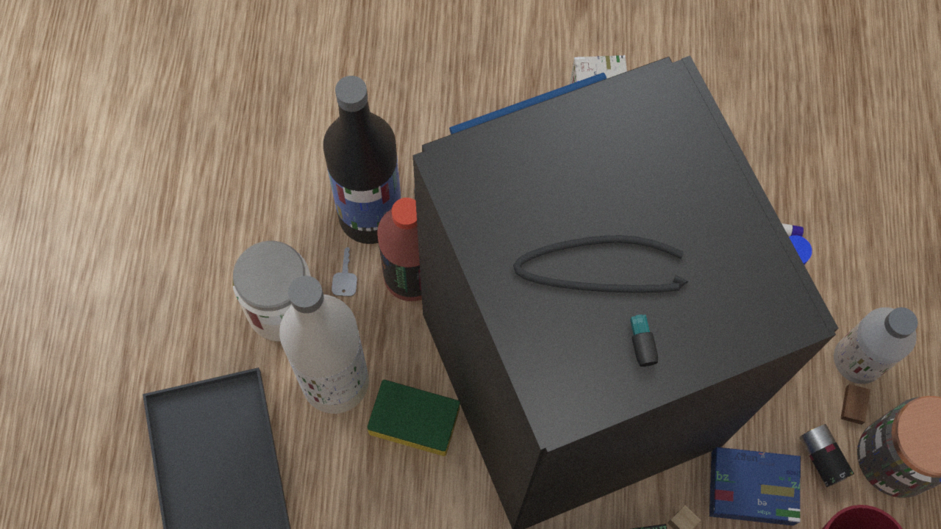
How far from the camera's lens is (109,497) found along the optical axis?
128.4 centimetres

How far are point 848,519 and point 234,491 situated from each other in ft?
2.128

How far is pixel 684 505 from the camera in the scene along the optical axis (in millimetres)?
1274

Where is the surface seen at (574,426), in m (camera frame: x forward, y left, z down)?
(0.898, -0.079, 0.123)

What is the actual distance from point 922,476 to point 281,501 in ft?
2.189

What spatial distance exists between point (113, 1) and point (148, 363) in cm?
48.7

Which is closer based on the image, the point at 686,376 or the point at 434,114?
the point at 686,376

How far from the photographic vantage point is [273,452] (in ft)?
4.233

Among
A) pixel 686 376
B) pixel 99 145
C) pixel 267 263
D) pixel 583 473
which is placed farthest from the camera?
pixel 99 145

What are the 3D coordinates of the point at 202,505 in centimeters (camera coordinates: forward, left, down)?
(128.0, 29.0, 26.1)

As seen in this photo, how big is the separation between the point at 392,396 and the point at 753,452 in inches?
15.68

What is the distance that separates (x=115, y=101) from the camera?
1.457 meters

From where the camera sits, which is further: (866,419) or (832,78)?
(832,78)

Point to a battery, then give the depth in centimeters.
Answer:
(826, 455), 128.2 centimeters

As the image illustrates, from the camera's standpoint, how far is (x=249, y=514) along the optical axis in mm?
1277

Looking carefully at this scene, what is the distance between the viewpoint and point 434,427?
4.219 feet

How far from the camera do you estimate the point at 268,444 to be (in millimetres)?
1305

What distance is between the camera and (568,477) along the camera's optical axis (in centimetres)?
105.9
